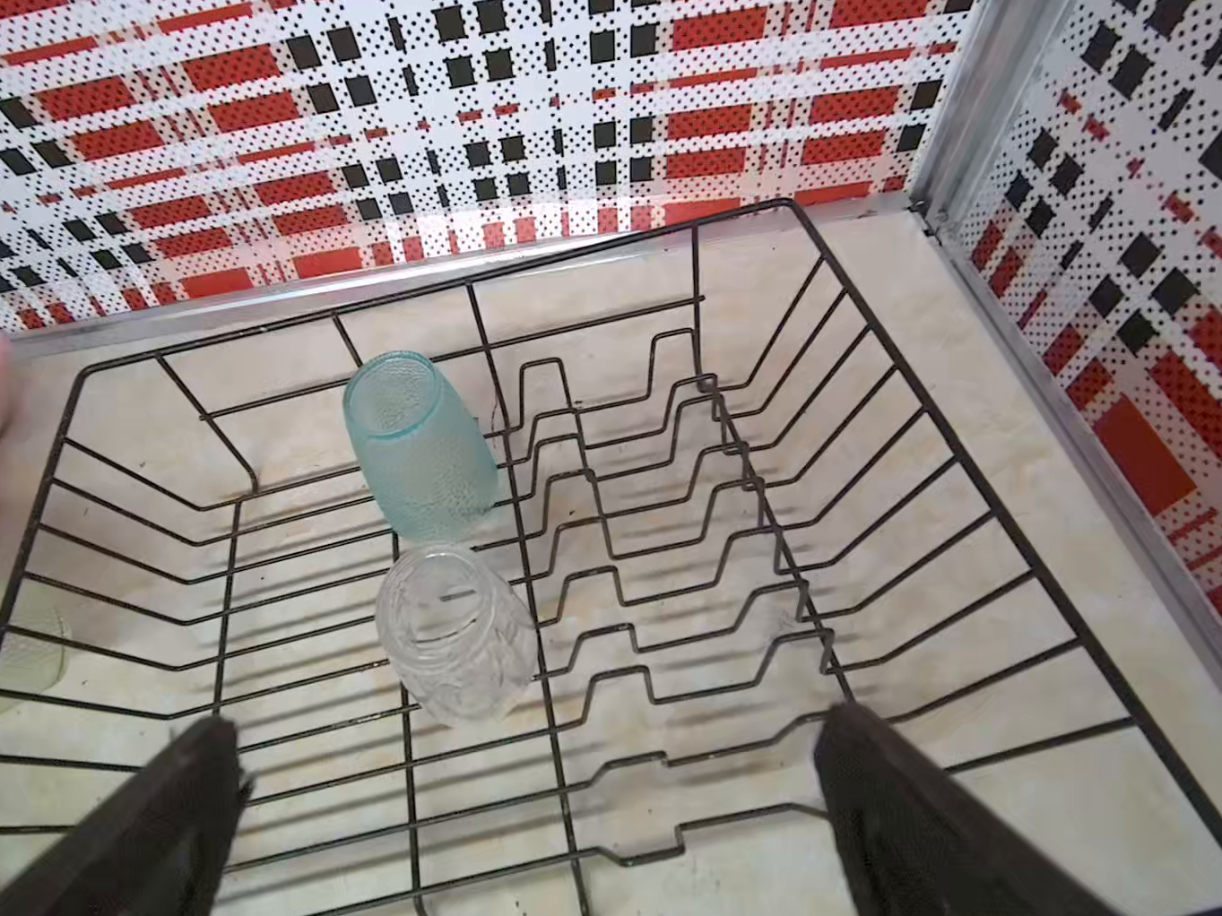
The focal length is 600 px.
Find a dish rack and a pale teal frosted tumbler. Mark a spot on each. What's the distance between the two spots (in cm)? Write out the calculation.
Dish rack: at (761, 550), depth ≈ 36.6 cm
Pale teal frosted tumbler: at (426, 461), depth ≈ 31.6 cm
Offset in the image plane ≈ 20.2 cm
Depth offset = 36.6 − 31.6 = 5.0 cm
Straight-line distance = √(offset in the image plane² + depth offset²) = √(20.2² + 5.0²) = 20.8 cm
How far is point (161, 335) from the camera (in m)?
0.58
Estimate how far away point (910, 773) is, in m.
0.08
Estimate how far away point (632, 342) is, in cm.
46.8
